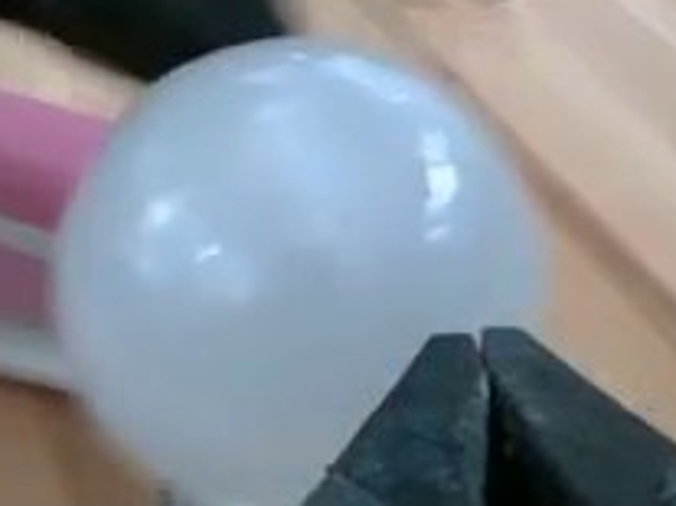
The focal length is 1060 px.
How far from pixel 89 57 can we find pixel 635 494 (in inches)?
4.57

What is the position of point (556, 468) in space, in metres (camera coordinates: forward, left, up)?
(0.075, -0.016, -0.015)

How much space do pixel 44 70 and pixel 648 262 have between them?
0.724 ft

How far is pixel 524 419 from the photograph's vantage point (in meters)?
0.084

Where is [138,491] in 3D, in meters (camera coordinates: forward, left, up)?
(0.251, 0.046, -0.055)

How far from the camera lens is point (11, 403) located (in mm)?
270

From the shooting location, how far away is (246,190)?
0.125 m

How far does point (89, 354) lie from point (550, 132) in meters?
0.251

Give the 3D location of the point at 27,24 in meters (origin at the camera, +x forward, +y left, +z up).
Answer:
(0.161, 0.047, 0.035)

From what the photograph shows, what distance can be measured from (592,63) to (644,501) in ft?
1.109

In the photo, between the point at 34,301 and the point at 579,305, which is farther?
the point at 579,305

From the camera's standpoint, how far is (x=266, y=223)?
0.123 meters

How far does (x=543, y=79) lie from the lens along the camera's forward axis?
37.9cm

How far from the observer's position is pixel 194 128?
5.17 inches

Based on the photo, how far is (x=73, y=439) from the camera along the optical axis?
262 millimetres

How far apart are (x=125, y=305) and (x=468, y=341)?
4.6 centimetres

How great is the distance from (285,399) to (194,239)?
21 mm

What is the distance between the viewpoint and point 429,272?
0.403ft

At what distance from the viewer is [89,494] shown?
25.0 cm
